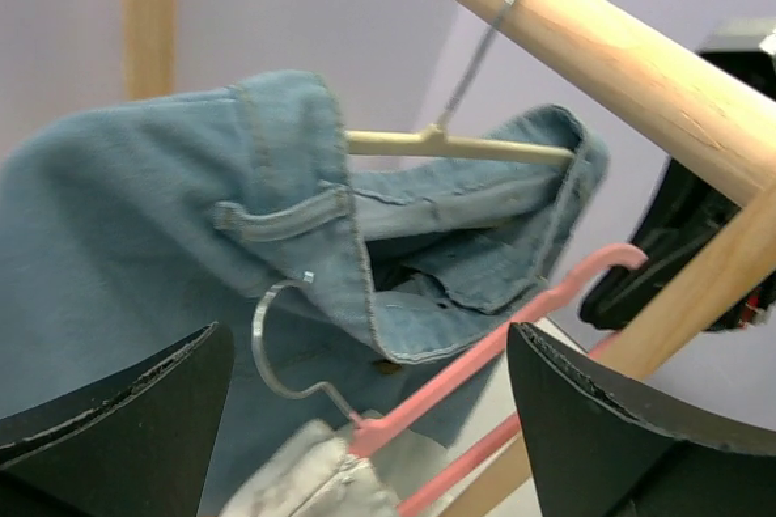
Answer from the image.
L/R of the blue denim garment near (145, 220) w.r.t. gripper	left
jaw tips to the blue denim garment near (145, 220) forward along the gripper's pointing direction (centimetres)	5.4
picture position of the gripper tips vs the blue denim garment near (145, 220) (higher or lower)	lower
